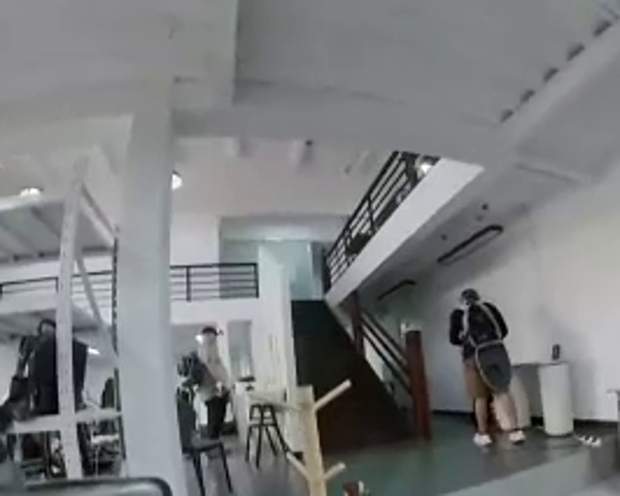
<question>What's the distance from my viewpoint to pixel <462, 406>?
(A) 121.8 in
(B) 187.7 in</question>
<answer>B</answer>
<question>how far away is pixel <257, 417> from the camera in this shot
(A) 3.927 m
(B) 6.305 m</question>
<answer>A</answer>
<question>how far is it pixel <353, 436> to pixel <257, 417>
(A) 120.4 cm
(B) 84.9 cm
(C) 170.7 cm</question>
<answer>A</answer>
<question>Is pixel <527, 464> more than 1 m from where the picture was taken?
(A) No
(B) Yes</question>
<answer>B</answer>
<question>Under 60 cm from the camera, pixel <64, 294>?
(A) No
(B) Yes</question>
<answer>A</answer>
